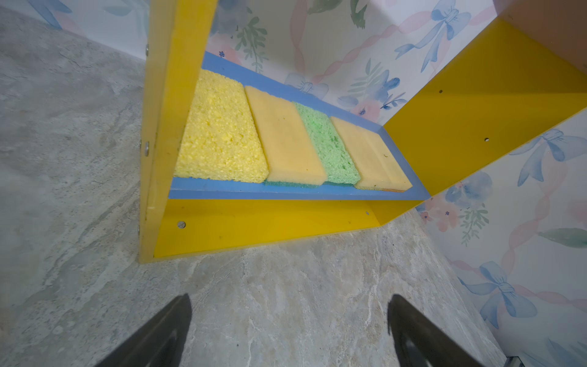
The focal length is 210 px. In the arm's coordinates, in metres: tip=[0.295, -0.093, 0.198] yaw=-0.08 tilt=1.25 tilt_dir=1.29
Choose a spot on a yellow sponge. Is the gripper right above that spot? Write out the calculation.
Yellow sponge: pixel (382, 173)
Spot straight below the gripper: (195, 352)
Gap right in the picture: about 0.179 m
Gap up in the picture: about 0.192 m
Picture right, in the arm's axes = (cos(yaw), sin(yaw)) = (cos(-0.08), sin(-0.08)) = (0.997, -0.080)
Picture up, in the arm's axes = (-sin(yaw), cos(yaw)) = (0.080, 0.997)
Move = gap right * picture right + gap up * picture up = 0.179 * (0.997, -0.080) + 0.192 * (0.080, 0.997) = (0.194, 0.177) m
Goal = tip + move = (0.295, -0.093) + (0.194, 0.177) = (0.489, 0.084) m
Distance to move = sqrt(0.194^2 + 0.177^2) = 0.263 m
Lined up (within 0.02 m)? 0.263 >= 0.02, so no
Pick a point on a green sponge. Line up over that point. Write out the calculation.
Green sponge: pixel (335, 158)
Spot straight below the gripper: (195, 352)
Gap right in the picture: about 0.086 m
Gap up in the picture: about 0.171 m
Picture right, in the arm's axes = (cos(yaw), sin(yaw)) = (cos(-0.08), sin(-0.08)) = (0.997, -0.080)
Picture up, in the arm's axes = (-sin(yaw), cos(yaw)) = (0.080, 0.997)
Move = gap right * picture right + gap up * picture up = 0.086 * (0.997, -0.080) + 0.171 * (0.080, 0.997) = (0.099, 0.164) m
Goal = tip + move = (0.295, -0.093) + (0.099, 0.164) = (0.394, 0.071) m
Distance to move = sqrt(0.099^2 + 0.164^2) = 0.192 m
Lined up already (within 0.02 m)? 0.192 >= 0.02, so no
